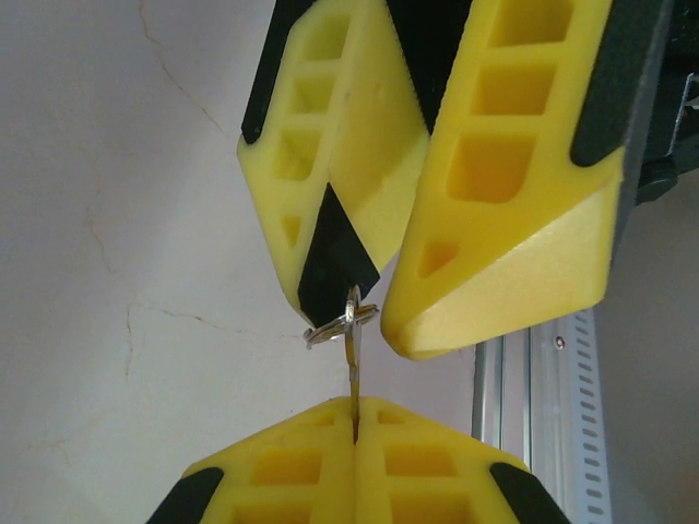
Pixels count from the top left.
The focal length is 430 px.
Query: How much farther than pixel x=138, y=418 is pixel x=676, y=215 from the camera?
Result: 27.2 centimeters
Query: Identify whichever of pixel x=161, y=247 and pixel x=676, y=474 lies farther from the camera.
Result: pixel x=676, y=474
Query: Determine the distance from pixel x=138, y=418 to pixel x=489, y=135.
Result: 21.0 centimeters
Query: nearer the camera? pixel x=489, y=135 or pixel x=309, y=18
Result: pixel x=489, y=135
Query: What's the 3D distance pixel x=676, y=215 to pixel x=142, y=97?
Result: 54.1 centimeters
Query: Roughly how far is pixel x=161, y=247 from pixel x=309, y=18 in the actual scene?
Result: 18.5 centimeters
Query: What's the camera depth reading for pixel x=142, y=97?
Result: 26.4 centimeters
